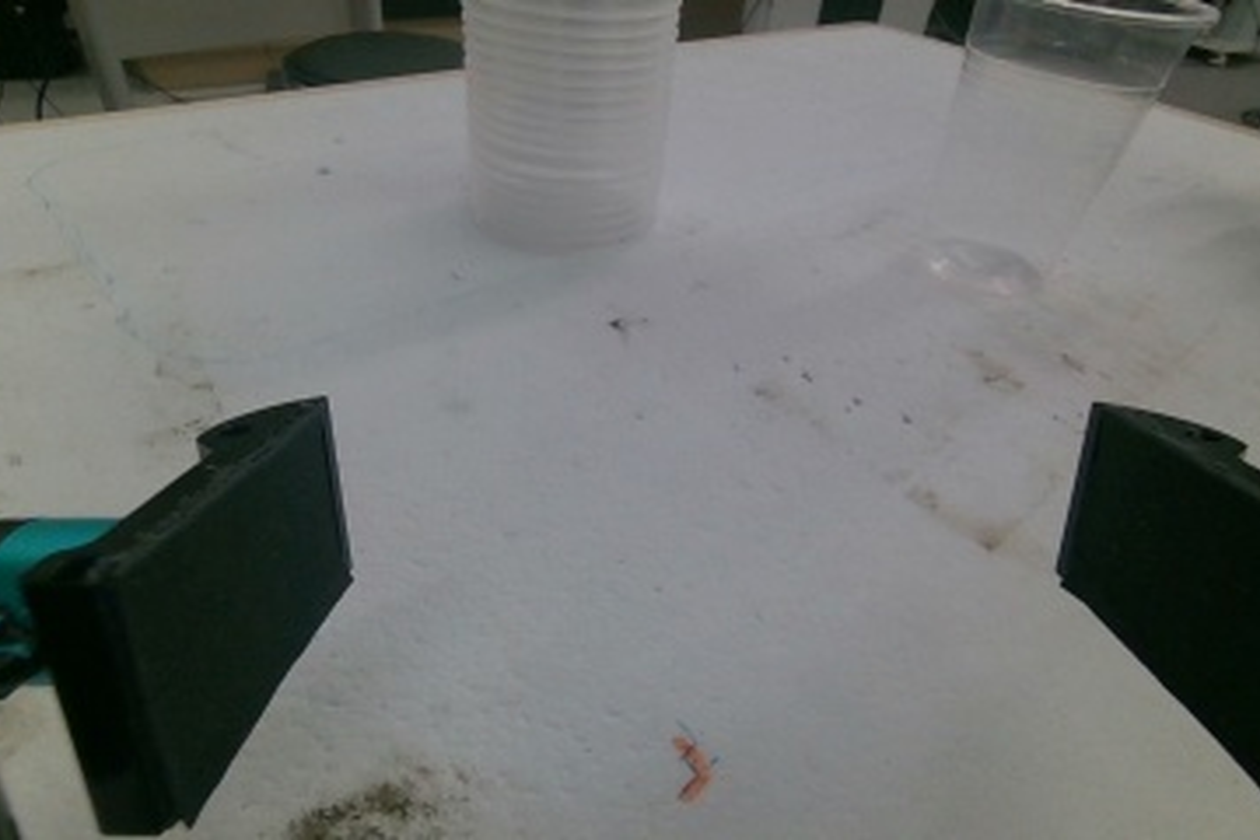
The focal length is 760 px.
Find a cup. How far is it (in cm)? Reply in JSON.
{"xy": [1069, 61], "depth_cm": 22.7}
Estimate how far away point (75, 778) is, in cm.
10.1
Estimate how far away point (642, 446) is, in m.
0.192
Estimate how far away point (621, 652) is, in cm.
14.4
